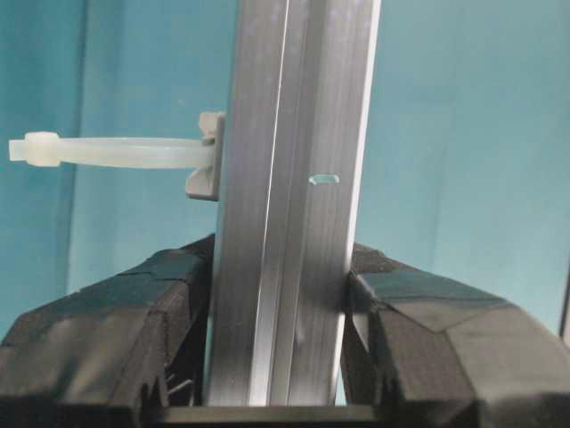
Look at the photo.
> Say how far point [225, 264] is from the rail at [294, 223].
It comes to 1.6cm.
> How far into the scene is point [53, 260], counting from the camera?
45.9cm from the camera.
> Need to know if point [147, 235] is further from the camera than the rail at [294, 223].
Yes.
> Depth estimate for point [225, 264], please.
Depth: 11.5cm.
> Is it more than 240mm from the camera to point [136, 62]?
Yes.
